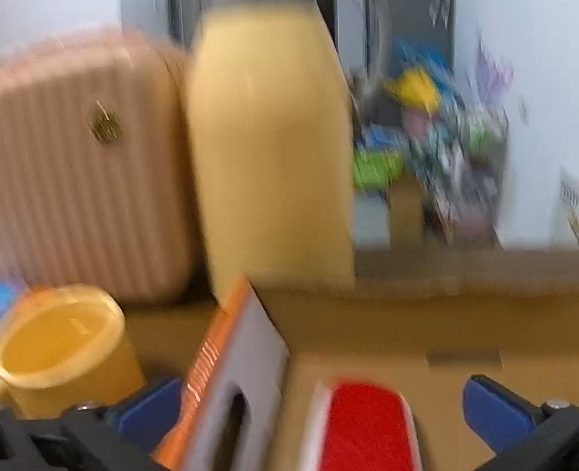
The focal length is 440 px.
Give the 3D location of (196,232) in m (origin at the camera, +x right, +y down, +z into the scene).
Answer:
(-0.082, -0.003, 0.383)

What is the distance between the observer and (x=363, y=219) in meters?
2.427

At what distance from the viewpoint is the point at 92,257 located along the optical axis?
1.196ft

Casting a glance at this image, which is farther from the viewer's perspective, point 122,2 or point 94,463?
point 122,2

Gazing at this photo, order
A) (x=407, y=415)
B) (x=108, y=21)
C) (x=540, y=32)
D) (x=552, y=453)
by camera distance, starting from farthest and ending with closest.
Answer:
(x=108, y=21), (x=540, y=32), (x=407, y=415), (x=552, y=453)

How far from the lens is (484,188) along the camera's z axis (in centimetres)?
187.8

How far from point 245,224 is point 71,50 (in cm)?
23.2

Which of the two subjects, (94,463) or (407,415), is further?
(407,415)

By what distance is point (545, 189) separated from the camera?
138.6cm

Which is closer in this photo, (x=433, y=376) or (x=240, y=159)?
(x=433, y=376)

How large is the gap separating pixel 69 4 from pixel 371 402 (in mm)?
2799

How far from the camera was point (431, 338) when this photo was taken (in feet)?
0.982

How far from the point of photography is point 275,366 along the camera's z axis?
0.294 metres

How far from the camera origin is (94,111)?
0.308 meters

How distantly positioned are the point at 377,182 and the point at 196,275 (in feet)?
7.162

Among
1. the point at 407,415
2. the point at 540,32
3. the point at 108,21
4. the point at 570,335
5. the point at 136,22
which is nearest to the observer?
the point at 407,415

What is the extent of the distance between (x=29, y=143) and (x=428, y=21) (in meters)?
2.729

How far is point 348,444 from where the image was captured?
0.612ft

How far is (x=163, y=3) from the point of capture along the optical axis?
9.311 ft

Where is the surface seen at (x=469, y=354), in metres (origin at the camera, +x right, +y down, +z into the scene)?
(0.134, 0.088, 0.300)

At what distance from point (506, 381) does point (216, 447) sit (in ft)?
0.684

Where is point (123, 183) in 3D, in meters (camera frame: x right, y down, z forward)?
(-0.133, -0.043, 0.333)

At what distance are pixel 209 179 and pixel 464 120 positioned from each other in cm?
167.8
